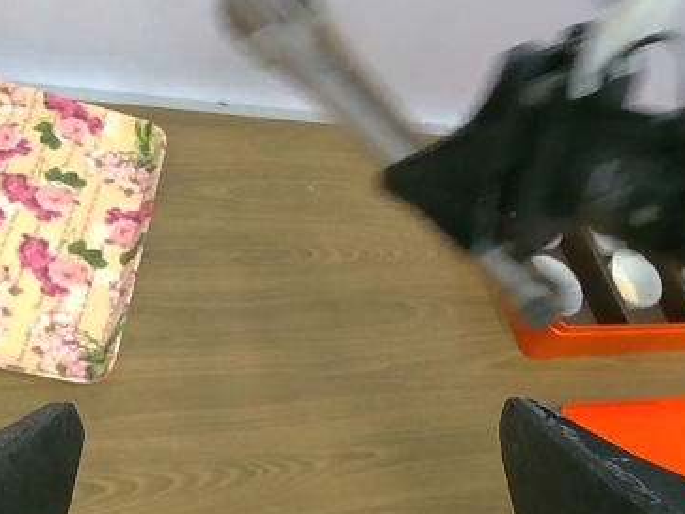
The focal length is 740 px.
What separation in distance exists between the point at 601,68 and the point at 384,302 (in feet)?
1.373

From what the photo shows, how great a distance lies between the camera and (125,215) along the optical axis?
65.8 cm

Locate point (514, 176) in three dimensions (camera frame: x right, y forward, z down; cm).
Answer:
(7.6, 33.8, -3.5)

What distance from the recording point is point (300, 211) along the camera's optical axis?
29.22 inches

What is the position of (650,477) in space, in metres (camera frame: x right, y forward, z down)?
(0.042, 0.099, 0.030)

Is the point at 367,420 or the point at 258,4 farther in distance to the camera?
the point at 367,420

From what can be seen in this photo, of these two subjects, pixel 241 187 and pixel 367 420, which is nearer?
pixel 367 420

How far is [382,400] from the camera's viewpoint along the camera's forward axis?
2.113 feet

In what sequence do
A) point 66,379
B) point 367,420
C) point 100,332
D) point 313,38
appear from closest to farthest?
1. point 313,38
2. point 66,379
3. point 100,332
4. point 367,420

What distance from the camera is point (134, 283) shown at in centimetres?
62.2

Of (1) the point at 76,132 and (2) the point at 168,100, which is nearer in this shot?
(1) the point at 76,132

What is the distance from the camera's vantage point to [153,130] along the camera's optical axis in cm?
72.4

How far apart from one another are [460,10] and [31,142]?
0.452 m

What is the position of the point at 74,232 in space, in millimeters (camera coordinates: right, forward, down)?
(-233, 628, -21)

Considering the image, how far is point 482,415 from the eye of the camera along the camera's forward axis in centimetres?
67.4

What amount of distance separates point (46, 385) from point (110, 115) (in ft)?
0.971

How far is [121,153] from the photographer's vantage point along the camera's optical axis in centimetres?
70.0

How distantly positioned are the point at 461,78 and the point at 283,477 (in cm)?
52.2

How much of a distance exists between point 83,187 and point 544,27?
52.6 centimetres

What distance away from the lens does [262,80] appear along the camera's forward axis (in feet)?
2.641

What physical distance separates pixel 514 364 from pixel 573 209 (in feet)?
1.375

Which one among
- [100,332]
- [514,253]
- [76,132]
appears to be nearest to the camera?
[514,253]

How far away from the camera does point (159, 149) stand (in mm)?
716
